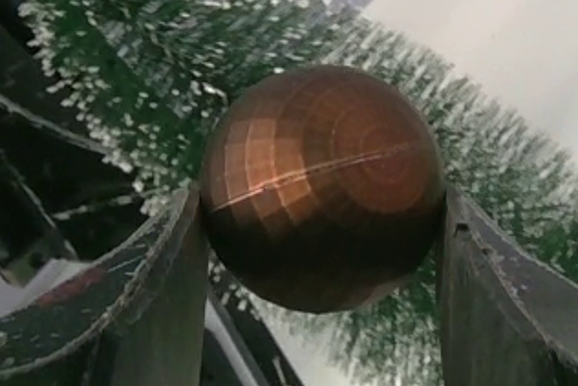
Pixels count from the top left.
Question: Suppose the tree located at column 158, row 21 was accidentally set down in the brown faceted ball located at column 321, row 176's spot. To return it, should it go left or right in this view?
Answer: left

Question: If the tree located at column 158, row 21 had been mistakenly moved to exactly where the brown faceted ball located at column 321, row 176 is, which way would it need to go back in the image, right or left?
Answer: left

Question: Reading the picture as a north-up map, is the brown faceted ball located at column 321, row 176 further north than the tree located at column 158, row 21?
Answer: no

